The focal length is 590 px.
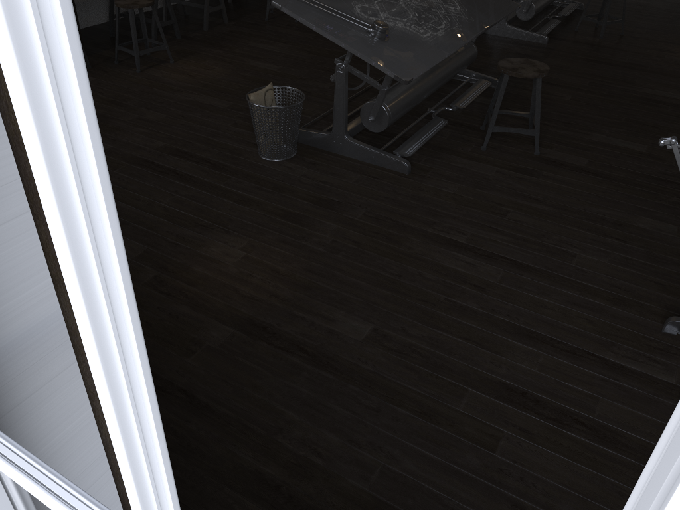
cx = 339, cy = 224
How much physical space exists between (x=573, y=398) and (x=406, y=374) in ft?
1.98

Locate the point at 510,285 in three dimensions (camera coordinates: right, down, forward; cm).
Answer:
(77, 28, 266)

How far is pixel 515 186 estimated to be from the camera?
343cm

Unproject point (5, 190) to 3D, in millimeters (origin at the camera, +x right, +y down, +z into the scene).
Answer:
(-371, -37, 653)

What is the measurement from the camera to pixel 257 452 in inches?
75.3

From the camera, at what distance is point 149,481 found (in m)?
0.40

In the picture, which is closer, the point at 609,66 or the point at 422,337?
the point at 422,337

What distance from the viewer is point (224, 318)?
2433 millimetres

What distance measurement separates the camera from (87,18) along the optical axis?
19.3ft

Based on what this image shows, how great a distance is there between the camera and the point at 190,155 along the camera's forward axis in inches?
144

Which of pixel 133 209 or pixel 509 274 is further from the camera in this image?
pixel 133 209

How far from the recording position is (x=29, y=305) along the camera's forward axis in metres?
0.73

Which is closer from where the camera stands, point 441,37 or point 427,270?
point 427,270

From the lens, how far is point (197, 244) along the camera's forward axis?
9.41ft

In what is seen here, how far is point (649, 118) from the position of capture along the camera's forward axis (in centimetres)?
435

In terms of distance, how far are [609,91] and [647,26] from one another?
2428 mm

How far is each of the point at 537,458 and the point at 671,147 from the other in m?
1.07

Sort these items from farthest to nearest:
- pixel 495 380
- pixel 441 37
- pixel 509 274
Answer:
1. pixel 441 37
2. pixel 509 274
3. pixel 495 380

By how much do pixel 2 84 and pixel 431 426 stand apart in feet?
5.72

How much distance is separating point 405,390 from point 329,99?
283 cm

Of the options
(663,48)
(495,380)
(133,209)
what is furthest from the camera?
(663,48)

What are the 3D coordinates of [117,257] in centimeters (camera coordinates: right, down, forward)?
(-11, 2, 30)

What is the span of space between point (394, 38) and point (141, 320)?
2086mm
